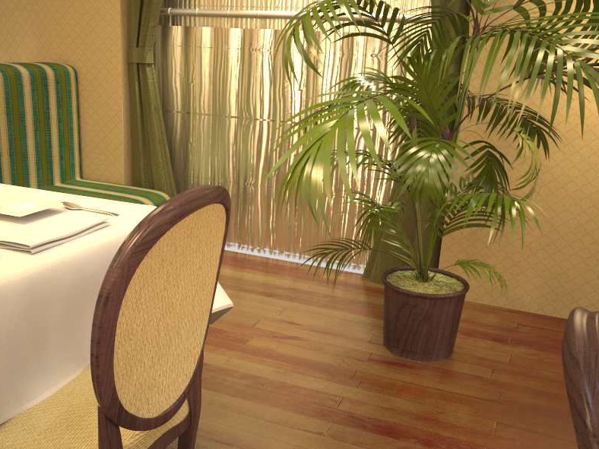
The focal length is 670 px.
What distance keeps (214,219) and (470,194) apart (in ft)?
3.83

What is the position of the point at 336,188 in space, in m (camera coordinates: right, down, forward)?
(0.20, -0.20, 3.69)

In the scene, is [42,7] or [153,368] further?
[42,7]

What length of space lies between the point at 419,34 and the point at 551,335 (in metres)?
1.43

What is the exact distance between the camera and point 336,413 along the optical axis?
2.28 metres

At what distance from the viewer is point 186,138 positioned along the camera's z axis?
3.96 m

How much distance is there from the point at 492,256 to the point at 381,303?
1.89 ft

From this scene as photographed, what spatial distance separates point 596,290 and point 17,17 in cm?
326

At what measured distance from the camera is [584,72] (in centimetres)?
189

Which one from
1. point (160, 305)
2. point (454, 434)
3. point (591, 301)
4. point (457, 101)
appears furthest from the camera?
point (591, 301)

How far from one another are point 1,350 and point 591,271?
8.85 ft

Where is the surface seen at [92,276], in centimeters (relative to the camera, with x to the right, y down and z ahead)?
(-46, 11, 147)

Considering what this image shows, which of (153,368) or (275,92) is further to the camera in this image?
(275,92)

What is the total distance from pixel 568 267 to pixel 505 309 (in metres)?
0.35

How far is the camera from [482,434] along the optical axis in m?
2.22

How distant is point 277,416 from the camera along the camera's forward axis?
2236 millimetres

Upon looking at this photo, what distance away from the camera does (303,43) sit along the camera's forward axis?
11.8ft

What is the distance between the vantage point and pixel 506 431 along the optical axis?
2.25 m

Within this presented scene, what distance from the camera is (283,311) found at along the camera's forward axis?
3114 mm

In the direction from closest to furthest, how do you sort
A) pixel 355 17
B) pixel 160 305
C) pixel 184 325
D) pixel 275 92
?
pixel 160 305
pixel 184 325
pixel 355 17
pixel 275 92

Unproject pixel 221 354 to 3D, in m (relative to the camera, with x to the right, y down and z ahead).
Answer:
(-0.31, 0.52, 2.65)

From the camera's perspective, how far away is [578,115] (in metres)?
3.03

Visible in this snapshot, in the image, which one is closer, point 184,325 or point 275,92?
point 184,325
